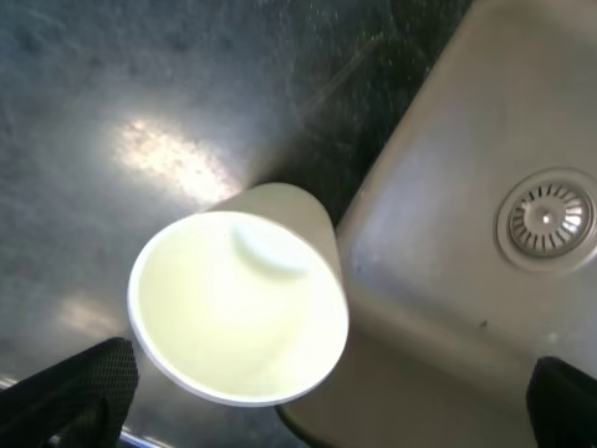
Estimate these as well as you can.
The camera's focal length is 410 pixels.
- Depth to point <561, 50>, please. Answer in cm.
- 18.3 cm or so.
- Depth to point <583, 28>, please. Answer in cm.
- 17.9 cm or so.
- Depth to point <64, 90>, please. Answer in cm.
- 20.8 cm or so.
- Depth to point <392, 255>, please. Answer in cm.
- 22.3 cm or so.
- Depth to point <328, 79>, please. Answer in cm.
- 19.2 cm or so.
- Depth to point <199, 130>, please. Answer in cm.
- 20.6 cm or so.
